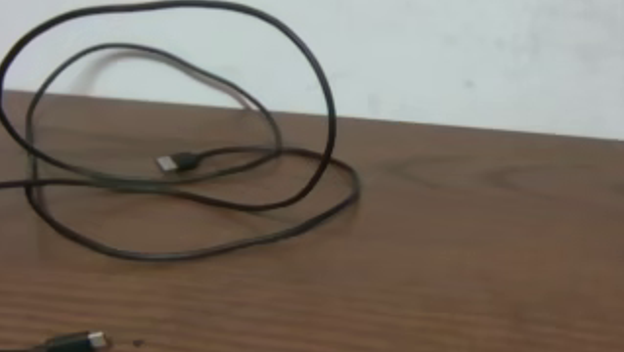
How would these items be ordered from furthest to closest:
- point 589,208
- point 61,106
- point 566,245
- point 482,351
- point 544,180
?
point 61,106
point 544,180
point 589,208
point 566,245
point 482,351

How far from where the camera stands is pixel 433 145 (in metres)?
0.569

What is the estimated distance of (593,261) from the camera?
0.406 meters

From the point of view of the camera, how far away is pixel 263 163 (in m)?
0.542

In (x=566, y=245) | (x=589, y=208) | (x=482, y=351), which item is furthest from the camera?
(x=589, y=208)

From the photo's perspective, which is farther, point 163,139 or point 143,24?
point 143,24

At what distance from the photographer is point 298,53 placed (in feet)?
1.995

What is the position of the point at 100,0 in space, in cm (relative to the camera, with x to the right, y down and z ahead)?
(-18.3, -15.5, 62.7)

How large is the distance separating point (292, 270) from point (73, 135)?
27.5cm

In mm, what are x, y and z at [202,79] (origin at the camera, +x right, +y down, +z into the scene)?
(-99, -90, 639)

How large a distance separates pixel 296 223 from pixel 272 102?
204 millimetres

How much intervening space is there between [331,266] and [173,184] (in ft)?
0.523

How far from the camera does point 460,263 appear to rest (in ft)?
1.345

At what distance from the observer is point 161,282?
0.404 metres

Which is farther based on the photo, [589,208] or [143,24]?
[143,24]

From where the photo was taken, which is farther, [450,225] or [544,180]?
[544,180]

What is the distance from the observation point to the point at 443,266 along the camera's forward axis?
15.99 inches

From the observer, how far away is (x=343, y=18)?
0.584m

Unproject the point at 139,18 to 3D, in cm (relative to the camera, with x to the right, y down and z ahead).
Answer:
(-15.0, -14.1, 62.6)

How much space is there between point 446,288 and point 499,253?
0.183ft

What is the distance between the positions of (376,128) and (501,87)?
0.403 feet

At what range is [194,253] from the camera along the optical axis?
428 mm

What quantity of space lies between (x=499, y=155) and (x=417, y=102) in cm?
9.9
